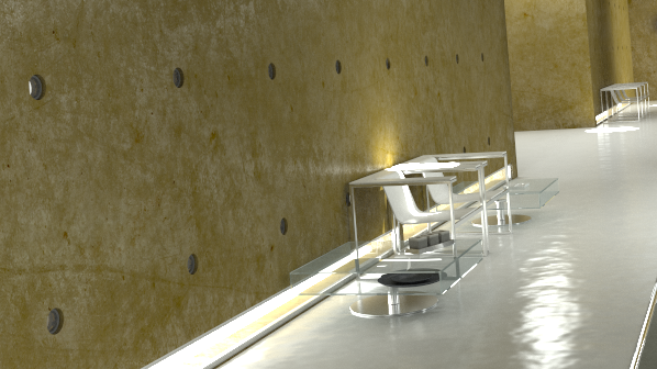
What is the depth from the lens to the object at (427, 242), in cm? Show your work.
Opposite edges: (407, 244), (451, 237)
Actual size parallel to the image plane ≈ 27.0 cm
Size in pixels = √((451 - 407)² + (244 - 237)²) = 45 px
Focal length ≈ 970 px
Depth = focal length · actual size / size in pixels = 970 · 27.0 / 45 = 582.0 cm
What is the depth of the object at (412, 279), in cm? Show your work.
Opposite edges: (386, 279), (438, 279)
Actual size parallel to the image plane ≈ 29.9 cm
Size in pixels = 438 - 386 = 52 px
Depth = focal length · actual size / size in pixels = 970 · 29.9 / 52 = 557.8 cm
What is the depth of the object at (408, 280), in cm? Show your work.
Opposite edges: (377, 280), (439, 278)
Actual size parallel to the image plane ≈ 35.8 cm
Size in pixels = √((439 - 377)² + (280 - 278)²) = 62 px
Depth = focal length · actual size / size in pixels = 970 · 35.8 / 62 = 560.1 cm
